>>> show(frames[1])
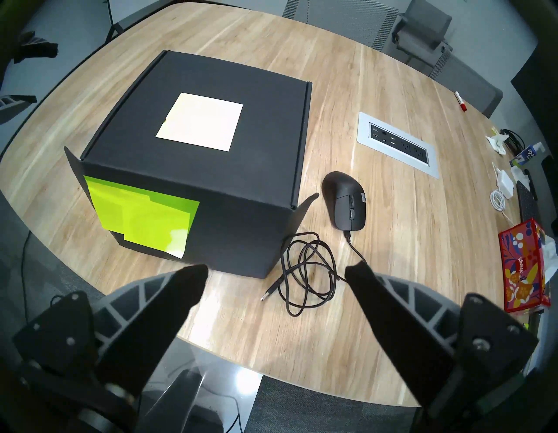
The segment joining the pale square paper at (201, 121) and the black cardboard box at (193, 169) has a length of 6.3cm.
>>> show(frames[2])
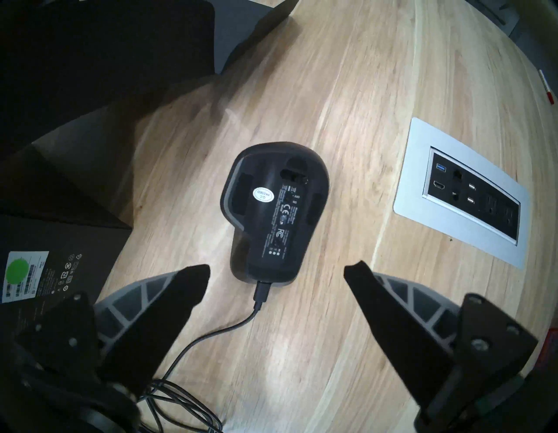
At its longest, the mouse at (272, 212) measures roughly 11.5cm.
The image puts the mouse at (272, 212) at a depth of 15.8cm.
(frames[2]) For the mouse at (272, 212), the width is 7.7cm.
